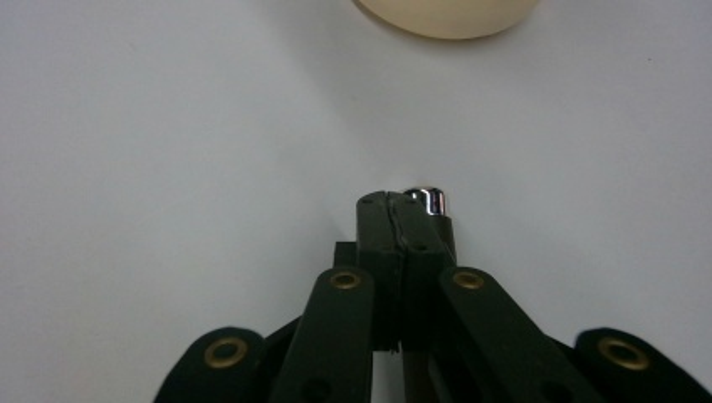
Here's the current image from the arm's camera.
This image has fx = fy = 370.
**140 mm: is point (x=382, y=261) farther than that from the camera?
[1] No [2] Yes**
[1]

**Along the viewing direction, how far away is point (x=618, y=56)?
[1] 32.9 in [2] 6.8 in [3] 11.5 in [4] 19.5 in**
[2]

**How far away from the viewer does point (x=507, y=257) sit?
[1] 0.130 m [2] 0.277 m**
[1]

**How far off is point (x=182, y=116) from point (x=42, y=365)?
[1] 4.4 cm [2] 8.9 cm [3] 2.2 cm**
[2]

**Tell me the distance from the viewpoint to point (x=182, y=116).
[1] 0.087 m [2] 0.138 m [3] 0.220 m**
[2]

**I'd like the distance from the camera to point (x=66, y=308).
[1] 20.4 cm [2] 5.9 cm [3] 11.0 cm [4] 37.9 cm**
[3]

